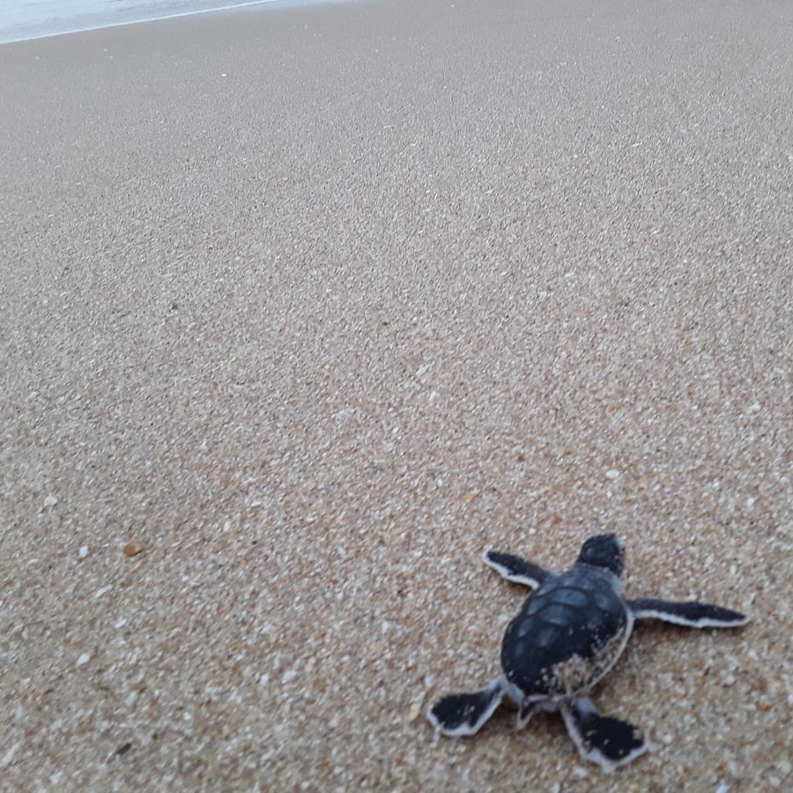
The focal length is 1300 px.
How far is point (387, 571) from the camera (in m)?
0.480
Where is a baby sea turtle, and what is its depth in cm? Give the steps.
Position in the image: (571, 648)
Endpoints: (444, 734), (648, 597)
Apparent size = √((648 - 444)² + (734 - 597)²) = 246 px
Real size ≈ 7.8 cm
Depth = focal length × real size / apparent size = 1300 × 7.8 / 246 = 41.2 cm
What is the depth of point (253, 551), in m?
0.495
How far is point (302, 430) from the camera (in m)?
0.557
